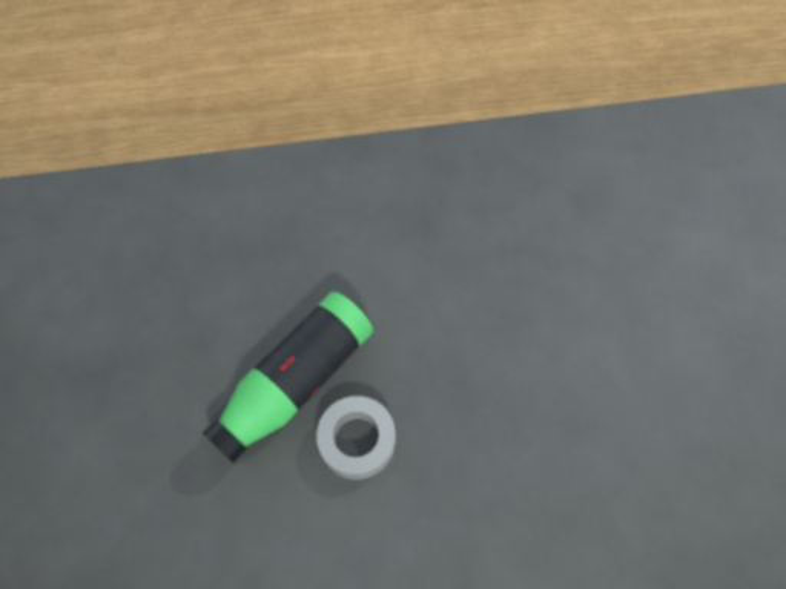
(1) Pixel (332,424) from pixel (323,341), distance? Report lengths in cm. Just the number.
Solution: 5.8
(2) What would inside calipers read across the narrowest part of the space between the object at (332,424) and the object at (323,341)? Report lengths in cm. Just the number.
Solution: 1.5
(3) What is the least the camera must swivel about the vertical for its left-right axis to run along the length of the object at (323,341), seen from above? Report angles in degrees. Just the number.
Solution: 49
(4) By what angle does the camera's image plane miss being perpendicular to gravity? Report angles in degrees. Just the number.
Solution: 27
